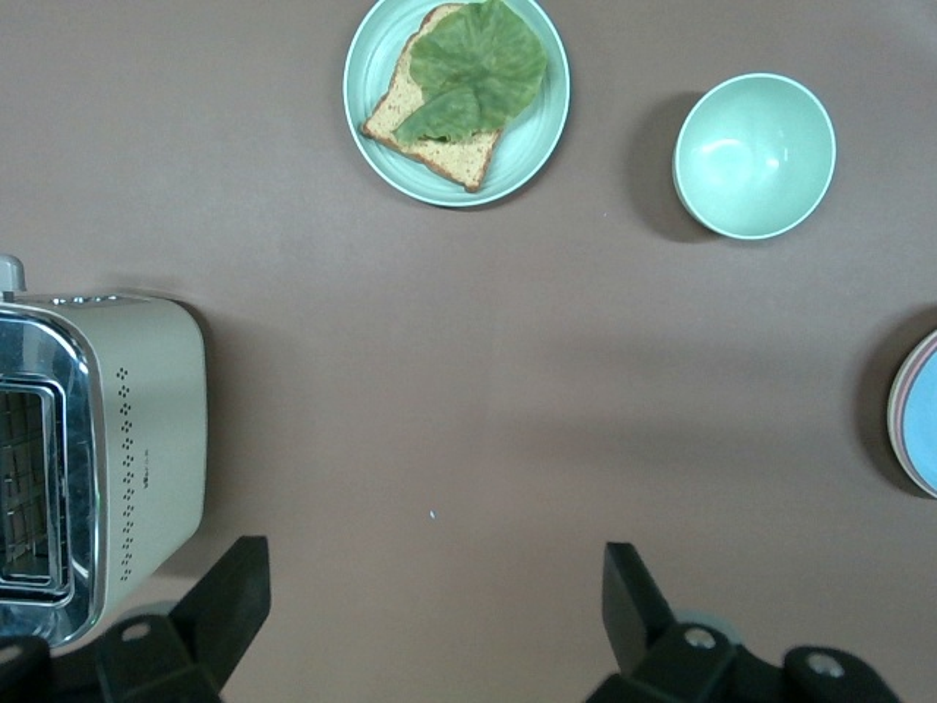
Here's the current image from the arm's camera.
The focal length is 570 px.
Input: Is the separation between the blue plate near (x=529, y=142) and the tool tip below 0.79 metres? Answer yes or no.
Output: Yes
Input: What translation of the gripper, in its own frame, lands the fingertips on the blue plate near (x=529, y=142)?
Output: Right by 0.061 metres / up by 0.226 metres / forward by 0.373 metres
